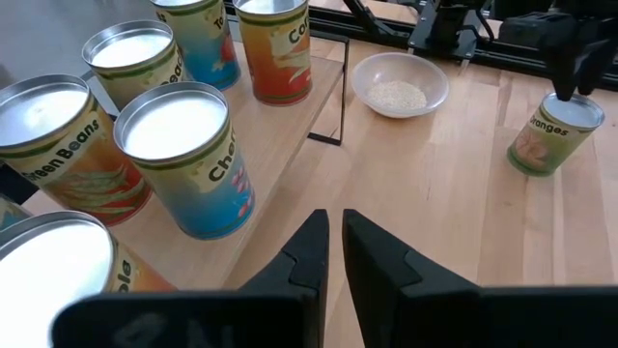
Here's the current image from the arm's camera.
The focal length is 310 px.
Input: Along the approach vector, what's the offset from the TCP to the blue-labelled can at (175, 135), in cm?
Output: 8.2 cm.
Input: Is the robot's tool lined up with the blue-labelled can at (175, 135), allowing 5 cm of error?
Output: No.
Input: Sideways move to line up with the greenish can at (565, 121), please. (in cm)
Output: Right 30.1 cm.
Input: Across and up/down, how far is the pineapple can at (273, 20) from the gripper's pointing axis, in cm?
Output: Left 4.0 cm and up 8.4 cm.
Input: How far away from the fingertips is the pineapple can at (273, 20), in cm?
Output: 21.8 cm.
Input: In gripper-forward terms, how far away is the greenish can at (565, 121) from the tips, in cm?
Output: 28.0 cm.
